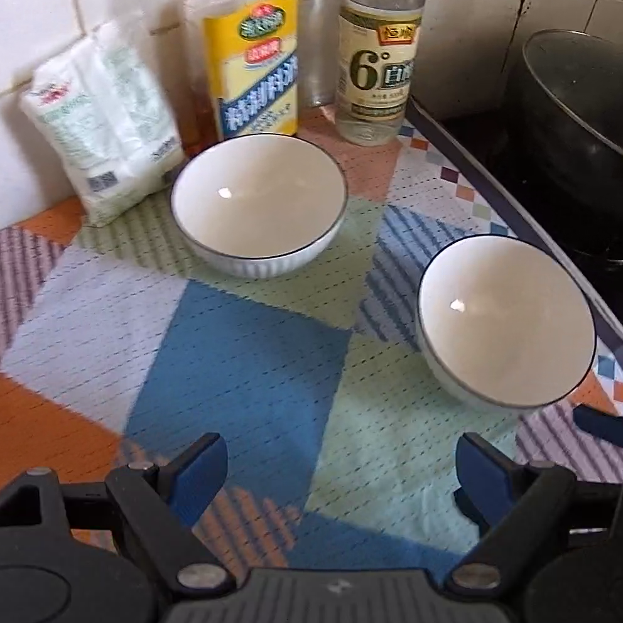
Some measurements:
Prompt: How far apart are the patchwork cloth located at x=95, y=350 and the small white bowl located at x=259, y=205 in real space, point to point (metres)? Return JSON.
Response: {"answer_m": 0.159}

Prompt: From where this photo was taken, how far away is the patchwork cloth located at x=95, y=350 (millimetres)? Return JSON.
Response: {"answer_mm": 303}

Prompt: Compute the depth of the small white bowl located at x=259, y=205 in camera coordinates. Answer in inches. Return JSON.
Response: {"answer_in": 13.2}

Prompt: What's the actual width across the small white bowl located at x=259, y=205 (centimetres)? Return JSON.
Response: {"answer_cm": 11.6}

